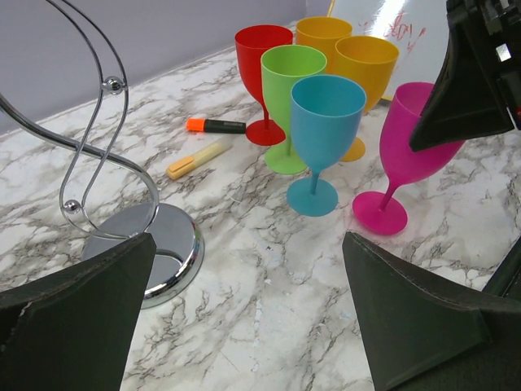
To grasp the yellow marker, the jaws have to slide left.
The estimated depth of the yellow marker from the camera is 499 millimetres.
